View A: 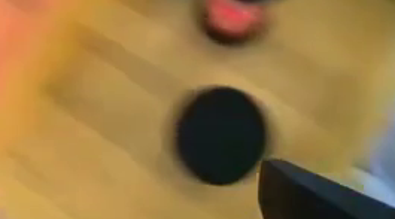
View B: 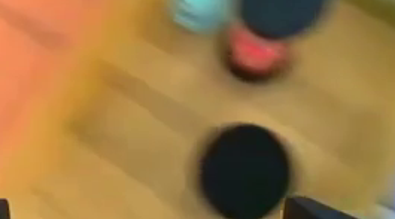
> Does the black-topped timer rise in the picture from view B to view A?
yes
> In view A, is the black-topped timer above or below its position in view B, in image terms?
above
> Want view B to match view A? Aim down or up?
down
